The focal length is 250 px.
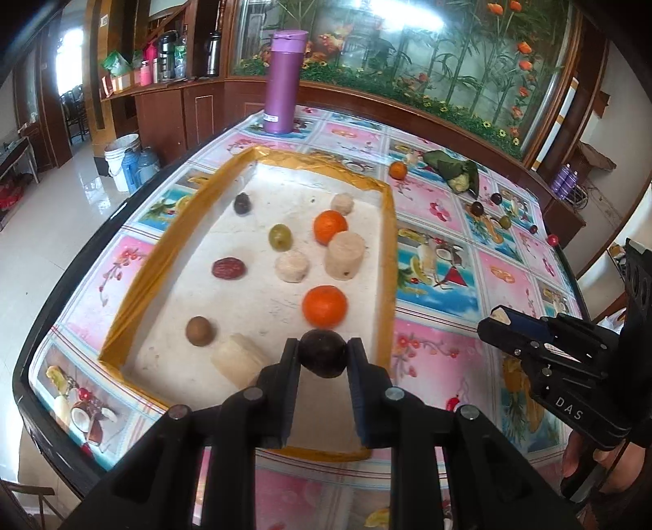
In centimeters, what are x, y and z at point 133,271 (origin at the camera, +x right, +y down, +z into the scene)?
(-18.4, -0.9, 19.5)

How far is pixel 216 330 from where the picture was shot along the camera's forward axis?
0.180 metres

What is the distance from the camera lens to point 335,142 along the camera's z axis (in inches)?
17.20

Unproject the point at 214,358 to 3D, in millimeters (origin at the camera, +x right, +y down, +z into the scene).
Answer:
(-70, 51, 147)

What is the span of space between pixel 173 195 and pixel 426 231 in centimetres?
33.1

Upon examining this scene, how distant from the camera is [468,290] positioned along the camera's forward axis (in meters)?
0.258

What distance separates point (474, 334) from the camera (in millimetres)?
223

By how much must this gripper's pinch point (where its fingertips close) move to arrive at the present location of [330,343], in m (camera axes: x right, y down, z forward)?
(0.004, -0.007, -0.022)

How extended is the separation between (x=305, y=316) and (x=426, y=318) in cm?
11.9

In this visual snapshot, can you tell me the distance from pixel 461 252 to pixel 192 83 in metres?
1.473

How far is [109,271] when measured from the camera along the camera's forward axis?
0.617ft

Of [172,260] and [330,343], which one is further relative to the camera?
[172,260]

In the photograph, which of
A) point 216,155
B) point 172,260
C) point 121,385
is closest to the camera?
point 121,385

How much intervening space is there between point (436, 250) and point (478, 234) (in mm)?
122

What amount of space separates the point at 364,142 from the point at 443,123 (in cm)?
89.1

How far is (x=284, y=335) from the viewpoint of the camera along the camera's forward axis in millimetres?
189

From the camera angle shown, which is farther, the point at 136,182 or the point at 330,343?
the point at 136,182

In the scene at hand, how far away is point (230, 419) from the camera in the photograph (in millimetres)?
64

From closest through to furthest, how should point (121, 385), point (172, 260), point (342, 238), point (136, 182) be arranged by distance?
point (121, 385), point (172, 260), point (342, 238), point (136, 182)

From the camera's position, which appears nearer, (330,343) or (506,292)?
(330,343)

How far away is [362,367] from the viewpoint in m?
0.094

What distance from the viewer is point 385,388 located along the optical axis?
0.082 meters

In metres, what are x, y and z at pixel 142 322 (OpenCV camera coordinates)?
(-0.137, 0.032, 0.153)

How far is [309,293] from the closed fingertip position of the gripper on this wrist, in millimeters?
64

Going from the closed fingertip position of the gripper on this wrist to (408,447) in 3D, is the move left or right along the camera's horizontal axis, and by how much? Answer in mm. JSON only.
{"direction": "right", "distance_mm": 23}

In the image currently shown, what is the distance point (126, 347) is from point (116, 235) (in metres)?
0.162

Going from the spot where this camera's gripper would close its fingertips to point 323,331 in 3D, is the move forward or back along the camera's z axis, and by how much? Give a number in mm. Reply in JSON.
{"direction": "back", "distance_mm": 18}
